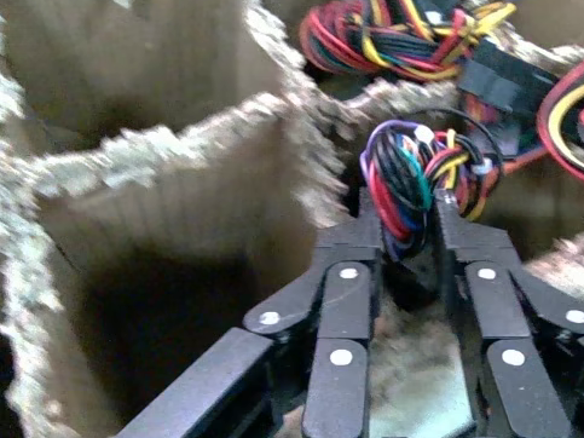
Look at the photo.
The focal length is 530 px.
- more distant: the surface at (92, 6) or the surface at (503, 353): The surface at (92, 6)
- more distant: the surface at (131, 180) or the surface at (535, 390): The surface at (131, 180)
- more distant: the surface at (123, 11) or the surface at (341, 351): The surface at (123, 11)
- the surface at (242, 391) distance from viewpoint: 8.9 cm
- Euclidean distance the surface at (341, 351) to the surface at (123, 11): 18.5 cm
